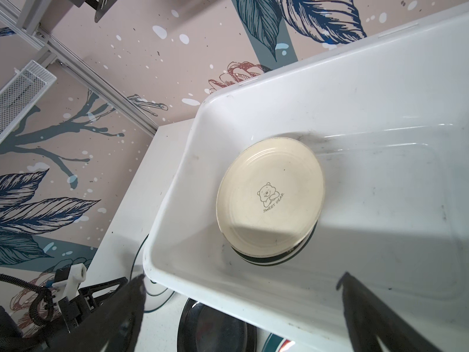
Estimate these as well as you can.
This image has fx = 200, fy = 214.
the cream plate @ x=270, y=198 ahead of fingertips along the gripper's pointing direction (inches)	8.9
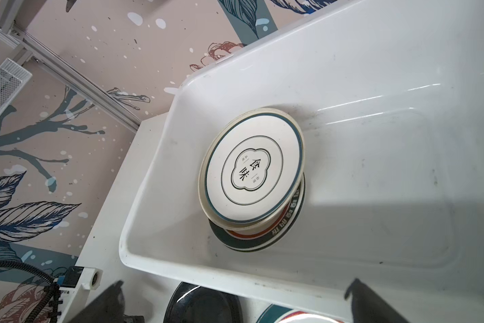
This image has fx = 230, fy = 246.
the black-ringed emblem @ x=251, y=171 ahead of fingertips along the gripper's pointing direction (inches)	10.5
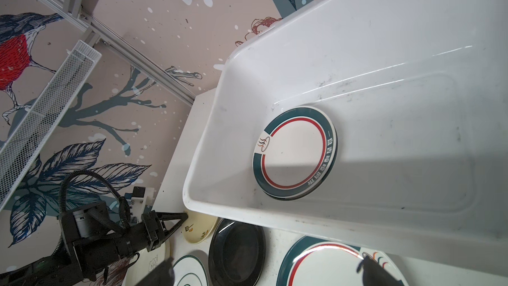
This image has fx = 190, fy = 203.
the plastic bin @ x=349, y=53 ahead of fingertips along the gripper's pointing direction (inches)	12.2
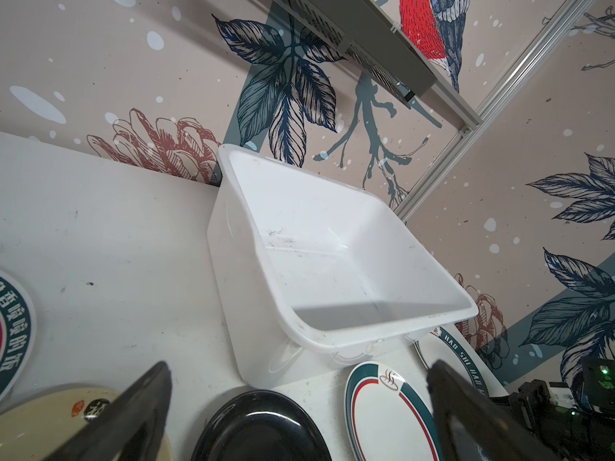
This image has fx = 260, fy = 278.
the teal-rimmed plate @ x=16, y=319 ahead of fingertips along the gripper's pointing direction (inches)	4.5
